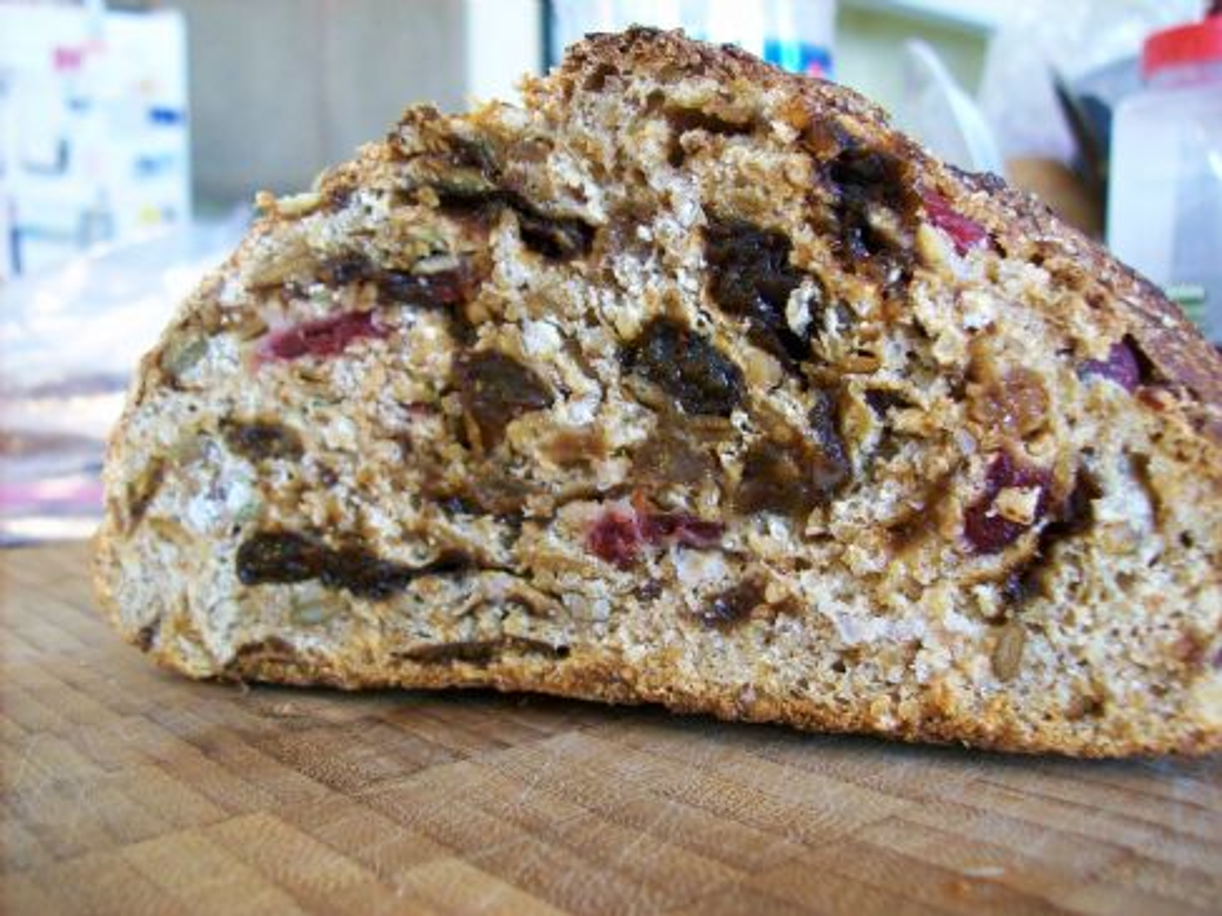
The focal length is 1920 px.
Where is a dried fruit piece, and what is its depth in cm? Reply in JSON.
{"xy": [332, 565], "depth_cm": 19.9}
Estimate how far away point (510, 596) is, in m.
0.19
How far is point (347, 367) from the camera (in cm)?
19.5
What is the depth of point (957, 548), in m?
0.18
